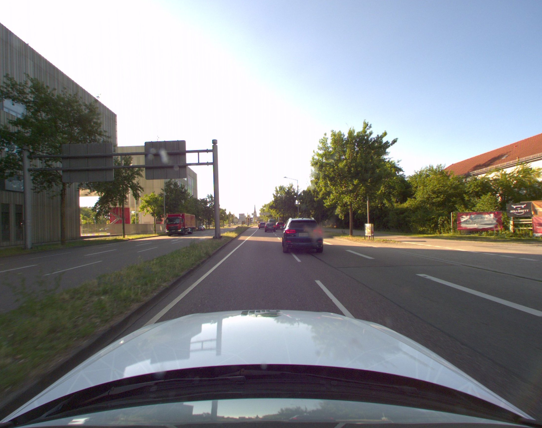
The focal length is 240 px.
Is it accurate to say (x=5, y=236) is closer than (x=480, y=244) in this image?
No

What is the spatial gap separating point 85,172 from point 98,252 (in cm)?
750

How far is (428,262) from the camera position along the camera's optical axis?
8.98 meters

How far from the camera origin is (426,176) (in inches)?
1130

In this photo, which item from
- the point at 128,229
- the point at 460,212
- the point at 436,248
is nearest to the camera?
the point at 436,248

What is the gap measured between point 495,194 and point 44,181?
137ft

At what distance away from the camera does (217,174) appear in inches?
722

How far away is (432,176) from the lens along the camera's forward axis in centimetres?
2634

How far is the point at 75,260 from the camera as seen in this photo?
10.9 metres

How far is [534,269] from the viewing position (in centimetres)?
747

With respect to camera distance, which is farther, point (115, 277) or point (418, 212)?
point (418, 212)

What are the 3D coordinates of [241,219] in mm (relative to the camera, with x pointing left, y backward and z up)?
(8185, -64039, -1491)

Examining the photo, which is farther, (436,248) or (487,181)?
(487,181)

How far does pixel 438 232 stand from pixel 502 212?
434 centimetres

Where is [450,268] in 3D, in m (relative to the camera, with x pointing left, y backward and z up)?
(-5.58, -7.77, -1.71)

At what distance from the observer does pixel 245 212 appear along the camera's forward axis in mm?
64327

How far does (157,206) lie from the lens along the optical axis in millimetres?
41698

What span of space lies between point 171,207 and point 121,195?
17.9 m

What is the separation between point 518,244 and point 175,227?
35364 mm

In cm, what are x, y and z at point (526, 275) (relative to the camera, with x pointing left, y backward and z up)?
(-682, -677, -165)

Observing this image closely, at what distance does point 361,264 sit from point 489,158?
46.1 meters

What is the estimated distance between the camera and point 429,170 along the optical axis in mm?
26514

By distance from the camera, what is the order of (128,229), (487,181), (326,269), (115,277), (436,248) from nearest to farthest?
(115,277) < (326,269) < (436,248) < (487,181) < (128,229)
